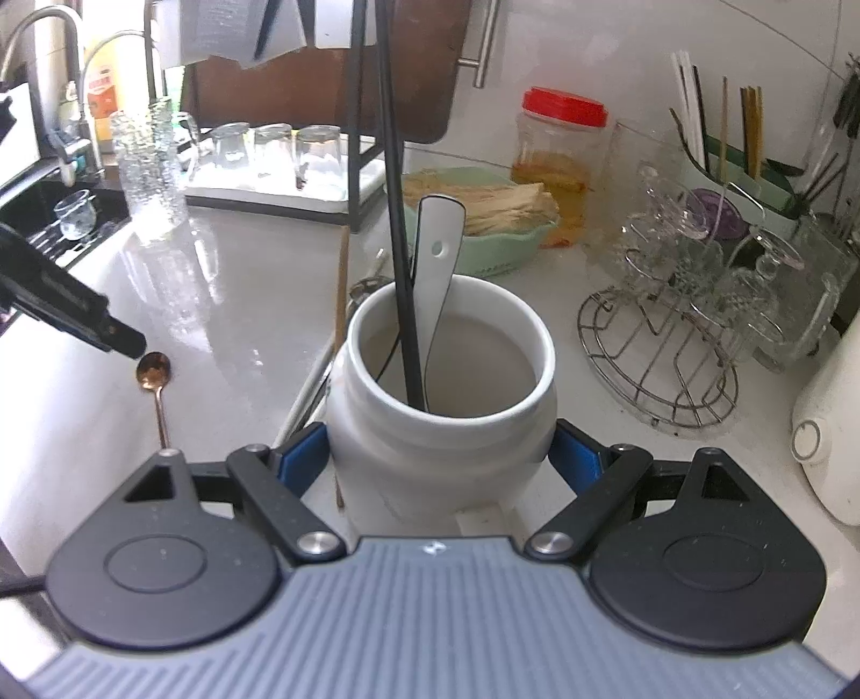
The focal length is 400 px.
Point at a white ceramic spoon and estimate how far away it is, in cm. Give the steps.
Location: (438, 258)
Edges: (421, 371), (444, 195)
Apparent span = √((444 - 421)² + (371 - 195)²) = 177 px
True span ≈ 5.8 cm
Depth = focal length · true span / apparent span = 400 · 5.8 / 177 = 13.1 cm
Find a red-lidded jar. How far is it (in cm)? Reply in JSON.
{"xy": [559, 162], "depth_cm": 37.0}
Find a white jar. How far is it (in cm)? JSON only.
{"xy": [441, 430], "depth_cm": 9.1}
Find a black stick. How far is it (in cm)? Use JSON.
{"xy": [395, 215], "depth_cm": 11.7}
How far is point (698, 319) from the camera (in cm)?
33.5
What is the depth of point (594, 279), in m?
0.387
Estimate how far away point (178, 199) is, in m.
0.387
